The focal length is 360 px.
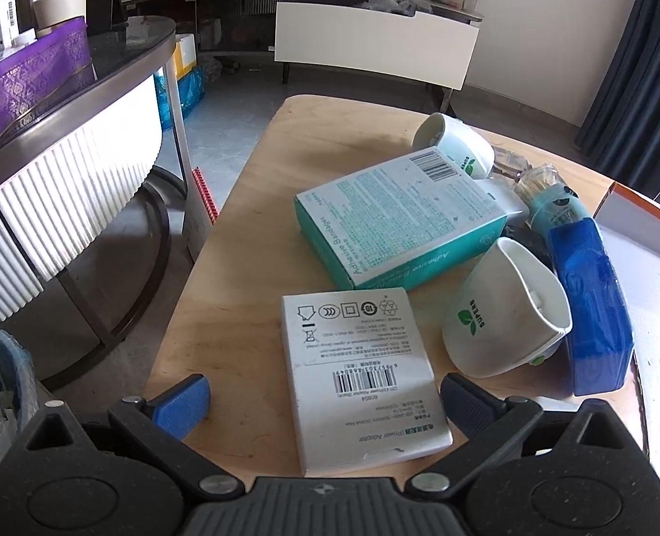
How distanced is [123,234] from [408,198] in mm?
696

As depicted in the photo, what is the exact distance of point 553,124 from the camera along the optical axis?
1.343m

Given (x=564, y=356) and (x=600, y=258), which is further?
(x=564, y=356)

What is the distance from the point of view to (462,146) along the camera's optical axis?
23.0cm

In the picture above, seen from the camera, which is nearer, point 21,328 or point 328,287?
point 328,287

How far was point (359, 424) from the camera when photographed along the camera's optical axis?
4.82 inches

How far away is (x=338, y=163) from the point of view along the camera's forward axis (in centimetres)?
28.0

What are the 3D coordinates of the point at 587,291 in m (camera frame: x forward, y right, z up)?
(0.145, 0.128, -0.009)

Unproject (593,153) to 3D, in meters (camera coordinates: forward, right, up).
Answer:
(1.147, 1.093, 0.501)

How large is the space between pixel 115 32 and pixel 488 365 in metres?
0.661

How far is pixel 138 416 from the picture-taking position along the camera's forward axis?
0.078m

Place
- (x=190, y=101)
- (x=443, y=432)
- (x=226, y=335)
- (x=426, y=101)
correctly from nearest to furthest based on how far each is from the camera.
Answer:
(x=443, y=432) → (x=226, y=335) → (x=190, y=101) → (x=426, y=101)

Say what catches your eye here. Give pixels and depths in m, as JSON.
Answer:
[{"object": "wooden table", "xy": [231, 274], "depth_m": 0.199}, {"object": "blue tin", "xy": [589, 303], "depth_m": 0.142}, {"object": "white power adapter box", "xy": [360, 380], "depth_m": 0.134}, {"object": "white cup-shaped holder", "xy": [503, 311], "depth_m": 0.134}, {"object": "teal bandage box", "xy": [400, 220], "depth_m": 0.181}]

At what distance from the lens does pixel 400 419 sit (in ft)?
0.408

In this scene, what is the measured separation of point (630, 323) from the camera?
122 millimetres

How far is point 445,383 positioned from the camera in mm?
124

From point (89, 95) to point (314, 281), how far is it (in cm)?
27.9

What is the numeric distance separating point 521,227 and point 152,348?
1.871 ft
